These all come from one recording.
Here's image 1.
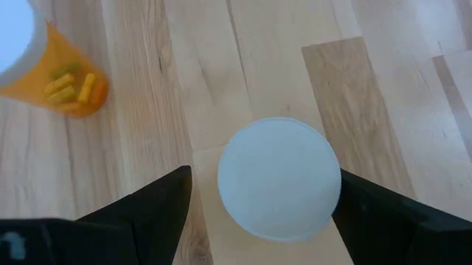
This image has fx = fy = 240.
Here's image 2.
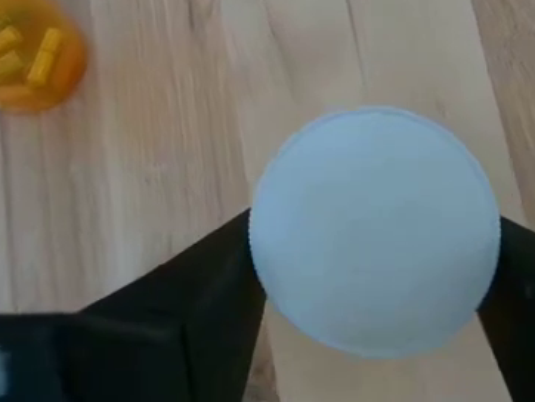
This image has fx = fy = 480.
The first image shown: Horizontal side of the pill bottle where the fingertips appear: right
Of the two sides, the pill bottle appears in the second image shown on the right.
